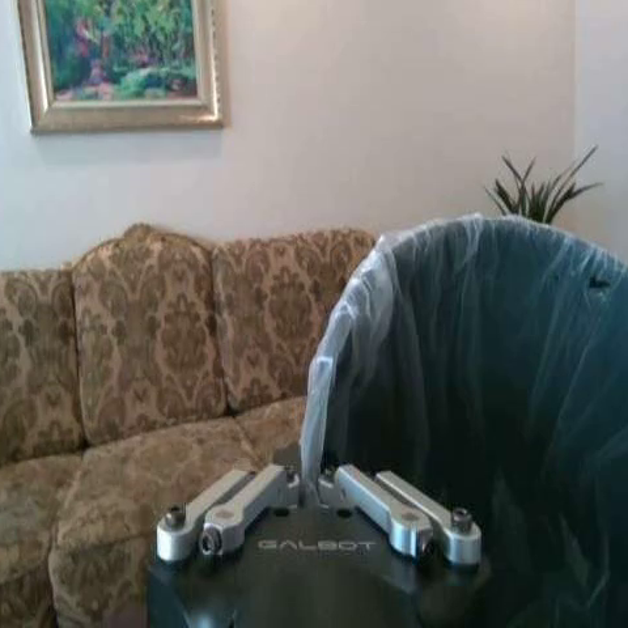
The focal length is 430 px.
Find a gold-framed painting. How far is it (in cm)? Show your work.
Pixel: (111, 64)
Edge pixels: (26, 67), (217, 59)
Size in the image = √((217 − 26)² + (67 − 59)²) = 191 px
True size ≈ 76.9 cm
Distance = focal length × true size ÷ size in the image = 430 × 76.9 ÷ 191 = 173.1 cm
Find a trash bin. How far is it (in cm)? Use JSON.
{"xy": [499, 365], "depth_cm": 26.2}
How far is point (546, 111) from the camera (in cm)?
249.0
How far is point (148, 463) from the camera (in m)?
1.266
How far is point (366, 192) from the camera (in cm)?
217.2
